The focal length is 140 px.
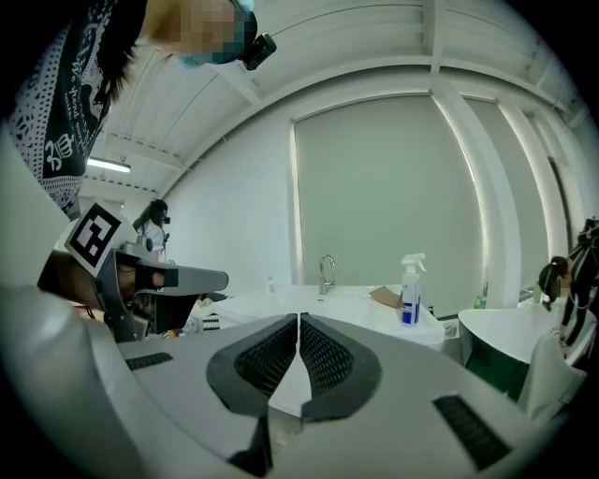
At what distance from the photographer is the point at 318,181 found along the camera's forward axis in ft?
3.832

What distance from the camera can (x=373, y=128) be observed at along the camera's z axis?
0.964 metres

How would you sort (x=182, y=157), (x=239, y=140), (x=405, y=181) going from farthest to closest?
(x=182, y=157) > (x=239, y=140) > (x=405, y=181)

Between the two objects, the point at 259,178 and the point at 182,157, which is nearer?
the point at 259,178

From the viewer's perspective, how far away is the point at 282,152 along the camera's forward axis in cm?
116.4

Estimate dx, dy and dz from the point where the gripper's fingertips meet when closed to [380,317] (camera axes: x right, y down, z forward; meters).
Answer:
(0.327, 0.241, 0.367)

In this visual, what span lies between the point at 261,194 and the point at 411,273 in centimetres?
123.7

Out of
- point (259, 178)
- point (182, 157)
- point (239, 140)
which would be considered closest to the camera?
point (259, 178)

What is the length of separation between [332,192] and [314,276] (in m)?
0.722

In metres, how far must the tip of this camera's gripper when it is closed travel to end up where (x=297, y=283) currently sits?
1.035

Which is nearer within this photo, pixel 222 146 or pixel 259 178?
pixel 259 178

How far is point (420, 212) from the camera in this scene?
820 millimetres

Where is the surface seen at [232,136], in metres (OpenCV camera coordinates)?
(-0.934, -1.496, 1.546)

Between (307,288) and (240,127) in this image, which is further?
(240,127)

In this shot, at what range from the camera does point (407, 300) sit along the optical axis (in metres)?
0.369

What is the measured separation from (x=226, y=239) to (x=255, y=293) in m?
0.757

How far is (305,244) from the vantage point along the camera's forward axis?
3.907ft

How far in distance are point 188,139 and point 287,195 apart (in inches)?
83.81

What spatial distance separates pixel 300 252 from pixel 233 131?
1925 millimetres

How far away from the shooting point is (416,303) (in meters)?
0.350

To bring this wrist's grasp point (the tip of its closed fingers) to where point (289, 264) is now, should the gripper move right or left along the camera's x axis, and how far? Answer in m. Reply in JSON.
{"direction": "left", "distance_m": 0.071}

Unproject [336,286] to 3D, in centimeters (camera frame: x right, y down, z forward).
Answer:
(23.9, 28.2, 87.5)

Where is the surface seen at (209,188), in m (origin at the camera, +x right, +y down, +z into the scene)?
(-1.245, -0.760, 1.649)

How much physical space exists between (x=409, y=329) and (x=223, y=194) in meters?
1.901

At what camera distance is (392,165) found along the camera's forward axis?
35.67 inches

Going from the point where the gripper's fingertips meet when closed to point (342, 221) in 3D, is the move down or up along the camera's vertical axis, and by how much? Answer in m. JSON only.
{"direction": "up", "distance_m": 0.231}

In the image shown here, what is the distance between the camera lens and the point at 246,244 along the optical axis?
1.262 m
